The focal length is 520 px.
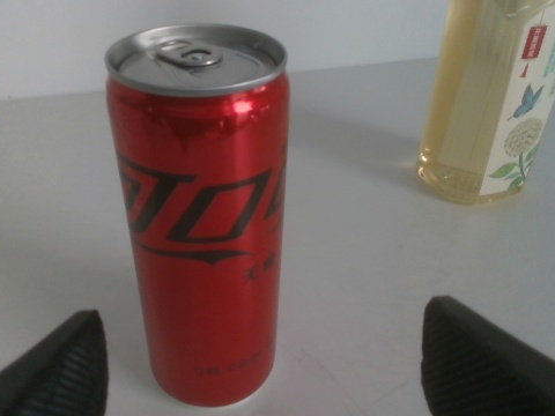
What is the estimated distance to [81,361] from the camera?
0.101 m

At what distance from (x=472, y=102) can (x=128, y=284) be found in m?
0.227

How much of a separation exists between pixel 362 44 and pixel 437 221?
0.277 m

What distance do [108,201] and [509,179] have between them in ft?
0.883

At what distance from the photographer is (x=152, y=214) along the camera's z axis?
0.510 ft

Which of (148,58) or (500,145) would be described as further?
(500,145)

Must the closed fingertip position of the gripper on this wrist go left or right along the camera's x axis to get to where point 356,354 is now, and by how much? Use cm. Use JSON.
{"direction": "right", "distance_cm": 3.9}

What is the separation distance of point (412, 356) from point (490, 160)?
14.6 cm

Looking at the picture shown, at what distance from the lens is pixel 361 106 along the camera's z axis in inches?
19.18

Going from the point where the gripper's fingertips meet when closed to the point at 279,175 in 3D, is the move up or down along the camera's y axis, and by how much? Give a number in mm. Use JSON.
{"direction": "up", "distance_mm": 40}

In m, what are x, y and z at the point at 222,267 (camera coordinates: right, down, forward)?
(-0.018, 0.019, 0.168)

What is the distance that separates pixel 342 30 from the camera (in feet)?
1.765

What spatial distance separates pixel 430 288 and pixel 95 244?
198 mm

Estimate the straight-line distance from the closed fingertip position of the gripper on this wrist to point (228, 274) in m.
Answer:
0.055

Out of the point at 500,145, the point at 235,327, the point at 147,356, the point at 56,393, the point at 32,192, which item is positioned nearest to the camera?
the point at 56,393

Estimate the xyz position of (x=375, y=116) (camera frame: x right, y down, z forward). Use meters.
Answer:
(0.087, -0.082, 0.471)

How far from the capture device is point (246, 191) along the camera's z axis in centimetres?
15.6

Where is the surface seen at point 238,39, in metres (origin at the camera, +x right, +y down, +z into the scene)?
(-0.014, -0.060, 0.188)

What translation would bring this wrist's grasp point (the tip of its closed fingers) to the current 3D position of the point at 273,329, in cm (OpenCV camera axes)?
(-0.1, 2.3, 10.3)

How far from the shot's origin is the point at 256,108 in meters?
0.150

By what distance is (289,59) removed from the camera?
545mm

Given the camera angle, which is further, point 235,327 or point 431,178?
point 431,178

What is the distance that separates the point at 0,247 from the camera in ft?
1.010

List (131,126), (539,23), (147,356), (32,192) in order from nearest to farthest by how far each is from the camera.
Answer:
(131,126), (147,356), (539,23), (32,192)

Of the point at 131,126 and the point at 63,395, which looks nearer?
the point at 63,395

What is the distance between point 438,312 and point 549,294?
0.215 metres

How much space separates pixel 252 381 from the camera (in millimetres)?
223
